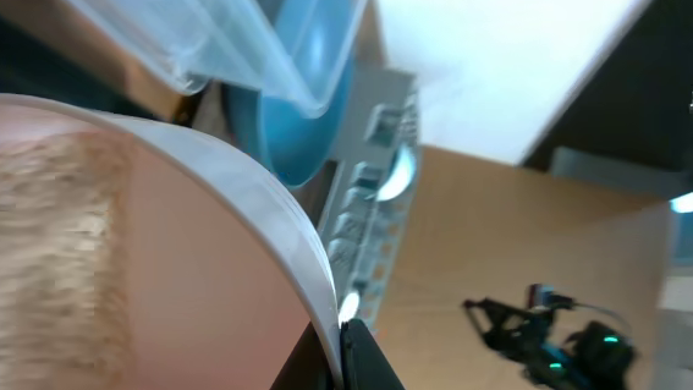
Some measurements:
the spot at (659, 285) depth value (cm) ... 103.4
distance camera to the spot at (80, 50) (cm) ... 19.9
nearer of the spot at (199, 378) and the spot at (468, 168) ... spot at (199, 378)
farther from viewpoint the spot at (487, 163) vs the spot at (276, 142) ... spot at (487, 163)
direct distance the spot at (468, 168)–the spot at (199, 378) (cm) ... 115.1
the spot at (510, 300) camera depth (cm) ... 109.6
